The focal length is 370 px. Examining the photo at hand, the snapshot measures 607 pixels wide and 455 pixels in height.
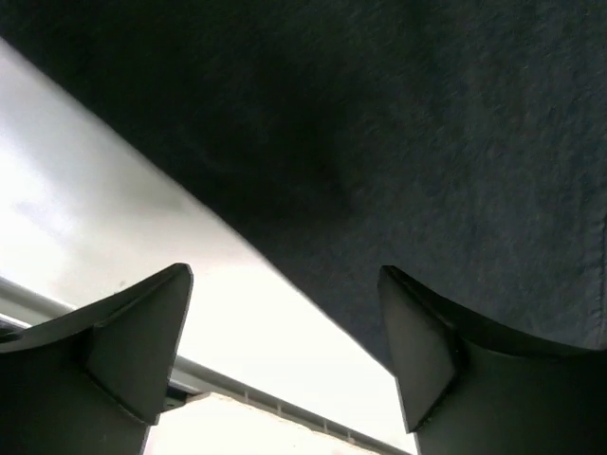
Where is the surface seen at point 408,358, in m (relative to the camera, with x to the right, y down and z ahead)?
(0.033, 0.037, 0.108)

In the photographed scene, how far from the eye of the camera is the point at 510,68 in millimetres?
124

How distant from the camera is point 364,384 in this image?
1.084 feet

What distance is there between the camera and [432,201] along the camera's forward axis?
16.8cm

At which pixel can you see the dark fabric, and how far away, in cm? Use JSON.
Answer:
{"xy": [427, 142], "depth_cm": 14.5}

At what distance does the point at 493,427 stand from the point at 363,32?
0.109 m

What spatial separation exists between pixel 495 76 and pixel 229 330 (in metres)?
0.205

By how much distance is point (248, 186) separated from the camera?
15.9cm

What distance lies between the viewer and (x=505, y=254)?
198 mm

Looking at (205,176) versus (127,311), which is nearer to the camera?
(127,311)

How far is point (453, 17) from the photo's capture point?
11.2 cm

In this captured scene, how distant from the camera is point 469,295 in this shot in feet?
0.743

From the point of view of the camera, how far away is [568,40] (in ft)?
0.388

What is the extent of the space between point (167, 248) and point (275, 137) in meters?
0.085

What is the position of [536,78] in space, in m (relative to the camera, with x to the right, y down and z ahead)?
(0.083, -0.053, 0.127)

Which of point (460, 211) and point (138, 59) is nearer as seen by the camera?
point (138, 59)

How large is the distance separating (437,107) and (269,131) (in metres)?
0.062

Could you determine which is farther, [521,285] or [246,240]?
[521,285]
